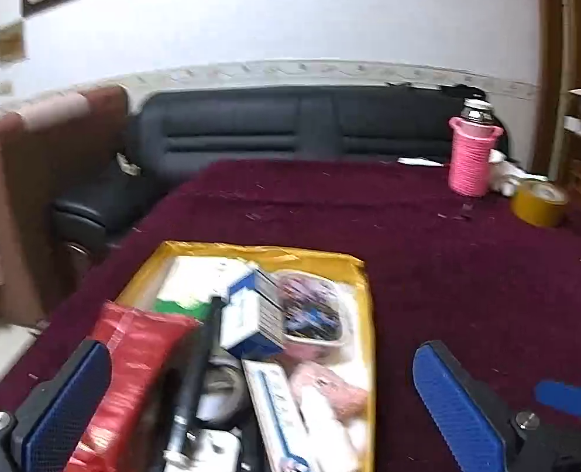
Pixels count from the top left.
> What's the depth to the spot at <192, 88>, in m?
1.749 m
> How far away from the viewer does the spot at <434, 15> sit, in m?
1.497 m
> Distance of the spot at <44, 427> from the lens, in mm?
59 mm
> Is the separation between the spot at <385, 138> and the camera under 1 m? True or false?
false
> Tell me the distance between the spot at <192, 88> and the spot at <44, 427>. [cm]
193.8 cm
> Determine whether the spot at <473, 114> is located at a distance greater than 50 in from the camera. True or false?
false
